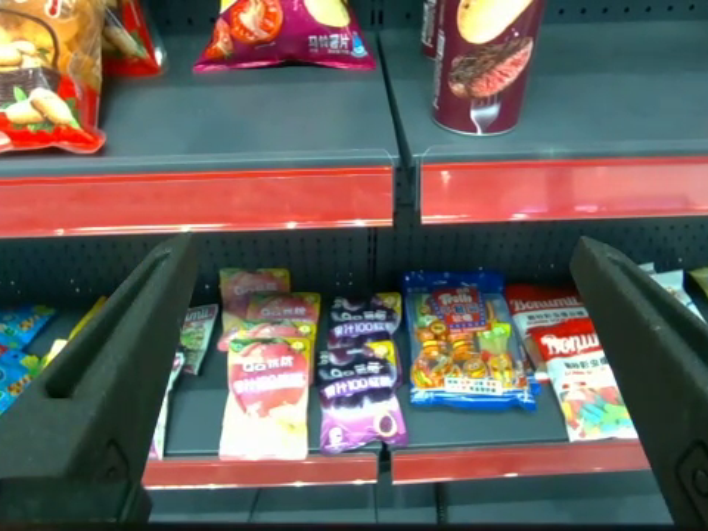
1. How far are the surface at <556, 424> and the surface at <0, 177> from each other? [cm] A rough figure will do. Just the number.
65
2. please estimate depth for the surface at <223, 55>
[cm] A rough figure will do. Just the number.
45
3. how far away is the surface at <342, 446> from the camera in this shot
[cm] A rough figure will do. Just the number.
60
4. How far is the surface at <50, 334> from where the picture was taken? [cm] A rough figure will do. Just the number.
77
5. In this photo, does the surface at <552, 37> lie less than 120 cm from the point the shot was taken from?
Yes.
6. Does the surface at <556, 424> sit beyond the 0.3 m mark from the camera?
Yes.
